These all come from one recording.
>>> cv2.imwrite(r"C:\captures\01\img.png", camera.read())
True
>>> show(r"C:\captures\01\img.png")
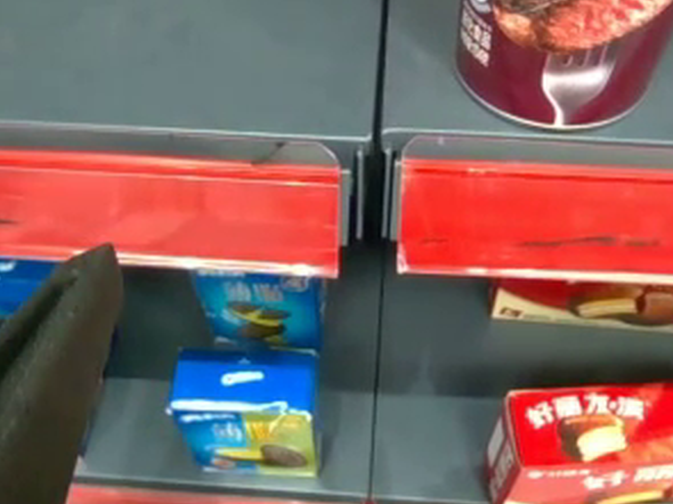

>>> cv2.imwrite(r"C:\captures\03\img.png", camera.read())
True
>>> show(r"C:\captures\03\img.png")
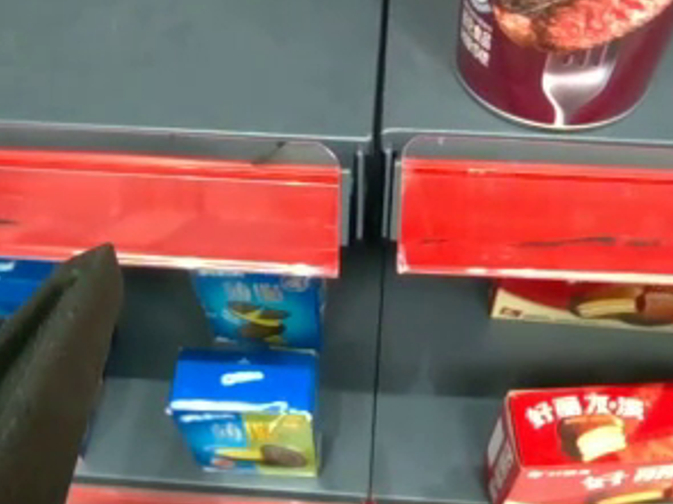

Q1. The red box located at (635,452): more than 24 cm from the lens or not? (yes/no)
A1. yes

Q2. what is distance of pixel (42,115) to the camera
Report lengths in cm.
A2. 25.3 cm

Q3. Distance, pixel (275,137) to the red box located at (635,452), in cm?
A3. 34.5 cm

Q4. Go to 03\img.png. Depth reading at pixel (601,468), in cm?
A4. 46.4 cm

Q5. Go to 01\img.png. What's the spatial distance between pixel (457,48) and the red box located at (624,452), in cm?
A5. 32.3 cm

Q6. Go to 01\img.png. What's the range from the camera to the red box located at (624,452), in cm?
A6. 46.2 cm

